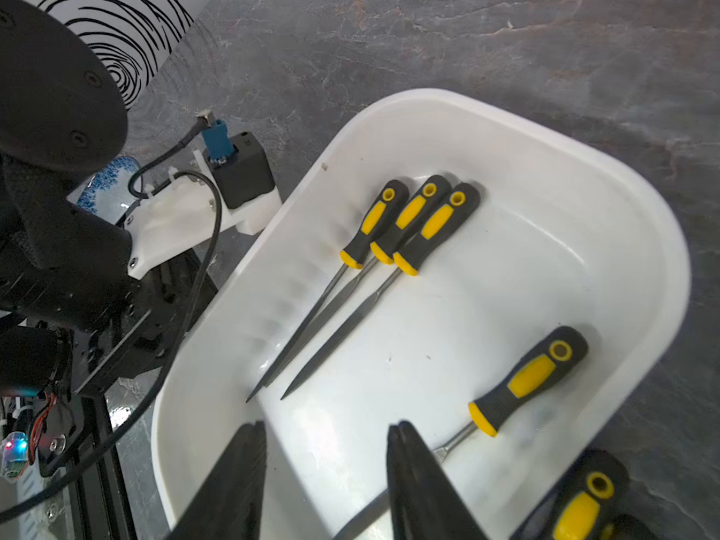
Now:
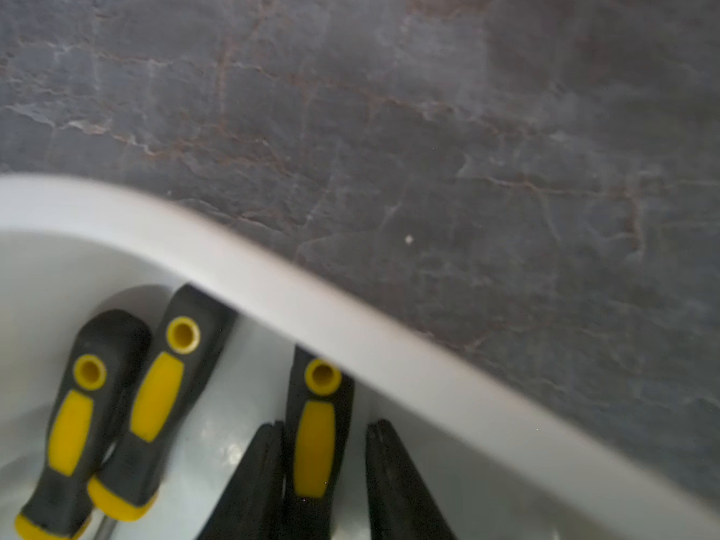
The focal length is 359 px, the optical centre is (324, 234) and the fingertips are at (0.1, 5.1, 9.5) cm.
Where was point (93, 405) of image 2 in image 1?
[385, 207]
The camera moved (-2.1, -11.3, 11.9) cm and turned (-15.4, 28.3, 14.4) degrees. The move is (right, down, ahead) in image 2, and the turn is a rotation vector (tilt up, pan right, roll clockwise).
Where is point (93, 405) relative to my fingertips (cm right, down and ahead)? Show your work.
Match in image 1: (385, 207)
Lens distortion: small
With the camera's turn undone = (385, 207) rotated by (15.4, -28.3, -14.4) degrees = (178, 109)
Disparity in y = 109 - 405 = -296 px
Pixels from centre = 109 - 234 = -125 px
Depth = (focal length × move down - pixels from centre × move ahead) / disparity = (359 × (-11.3) - (-125) × 11.9) / (-296) = (-4056.7 - (-1487.5)) / (-296) = -2569.2 / (-296) = 8.7 cm
Right of the camera ≈ -5.6 cm
Down from the camera ≈ 3.9 cm
From the fingertips = (right, down, depth) - fingertips = (-5.6, 3.9, 8.7) - (0.1, 5.1, 9.5) = (-5.7, -1.2, -0.8) cm
Between the fingers? no
